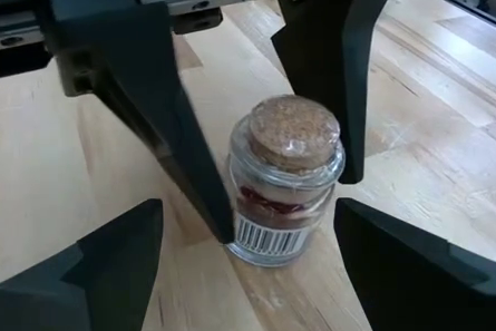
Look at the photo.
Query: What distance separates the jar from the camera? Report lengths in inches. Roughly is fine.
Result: About 4 in.
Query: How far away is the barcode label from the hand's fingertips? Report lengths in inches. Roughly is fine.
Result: About 1 in.
